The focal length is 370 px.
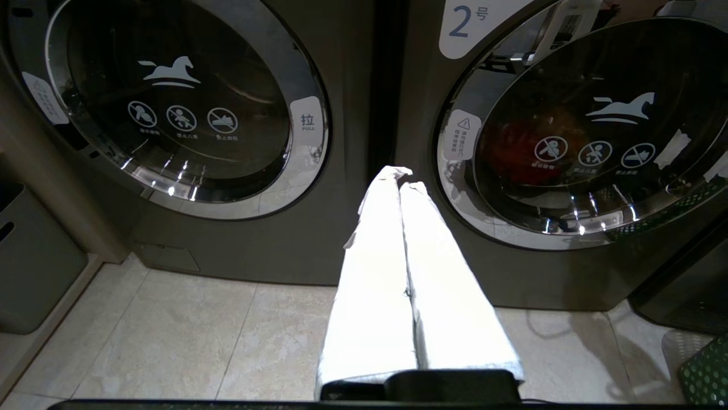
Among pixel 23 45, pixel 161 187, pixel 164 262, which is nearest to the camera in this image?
pixel 23 45

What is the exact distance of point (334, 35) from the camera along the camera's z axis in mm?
557

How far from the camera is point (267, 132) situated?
0.708 meters

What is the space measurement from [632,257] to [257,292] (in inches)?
38.45

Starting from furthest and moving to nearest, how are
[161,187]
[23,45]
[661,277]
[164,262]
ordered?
[164,262] → [661,277] → [161,187] → [23,45]

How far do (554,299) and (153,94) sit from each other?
3.478 feet

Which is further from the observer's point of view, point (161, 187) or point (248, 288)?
point (248, 288)

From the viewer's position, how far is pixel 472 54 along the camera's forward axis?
546mm

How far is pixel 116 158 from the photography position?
2.537ft

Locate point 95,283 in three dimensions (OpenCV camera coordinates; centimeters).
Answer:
(-80.8, 22.5, 111.9)

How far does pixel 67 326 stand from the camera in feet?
3.374

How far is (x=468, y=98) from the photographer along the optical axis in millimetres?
599

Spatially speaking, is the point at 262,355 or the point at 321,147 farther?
the point at 262,355

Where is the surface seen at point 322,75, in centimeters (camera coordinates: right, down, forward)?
(-6.7, -21.7, 60.8)

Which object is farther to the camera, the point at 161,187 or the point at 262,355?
the point at 262,355

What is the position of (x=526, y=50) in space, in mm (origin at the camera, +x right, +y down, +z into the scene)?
(236, -227, 535)

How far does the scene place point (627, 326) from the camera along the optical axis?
1033 mm

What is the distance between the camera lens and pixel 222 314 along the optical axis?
3.479 feet

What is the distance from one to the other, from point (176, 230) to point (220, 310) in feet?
0.884

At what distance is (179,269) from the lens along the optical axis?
1.103 m

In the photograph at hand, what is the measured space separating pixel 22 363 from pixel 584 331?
4.827 ft

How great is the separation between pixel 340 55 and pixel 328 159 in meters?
0.218

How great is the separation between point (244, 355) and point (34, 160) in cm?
66.5
